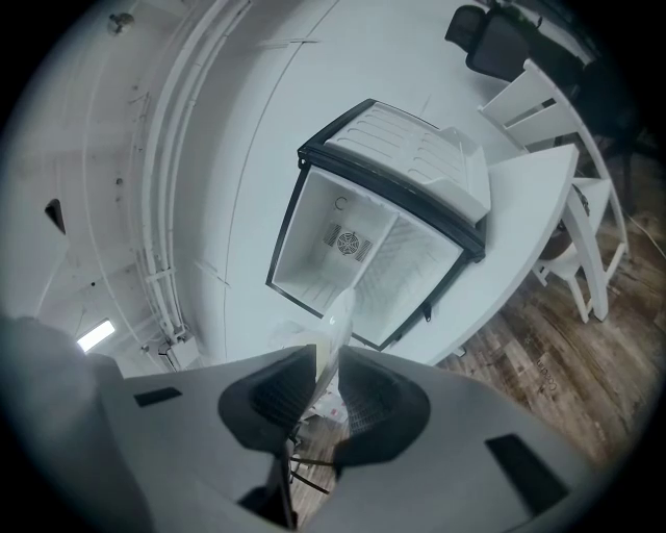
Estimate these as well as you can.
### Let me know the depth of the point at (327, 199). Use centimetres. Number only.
51.1

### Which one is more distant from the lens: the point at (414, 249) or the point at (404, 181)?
point at (414, 249)

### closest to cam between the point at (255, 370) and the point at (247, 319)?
point at (255, 370)

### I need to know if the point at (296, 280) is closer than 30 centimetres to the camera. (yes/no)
No

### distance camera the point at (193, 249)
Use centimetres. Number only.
156.5

